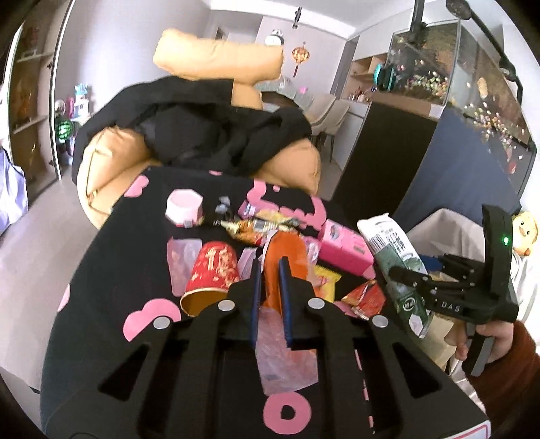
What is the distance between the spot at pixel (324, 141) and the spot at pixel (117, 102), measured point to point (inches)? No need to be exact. 122 in
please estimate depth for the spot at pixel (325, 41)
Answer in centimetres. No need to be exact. 299 cm
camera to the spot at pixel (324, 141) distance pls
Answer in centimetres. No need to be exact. 307 cm
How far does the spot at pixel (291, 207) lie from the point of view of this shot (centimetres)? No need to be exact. 49 cm
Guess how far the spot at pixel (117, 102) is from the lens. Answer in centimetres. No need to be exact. 42 cm
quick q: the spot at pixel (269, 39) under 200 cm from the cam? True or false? false
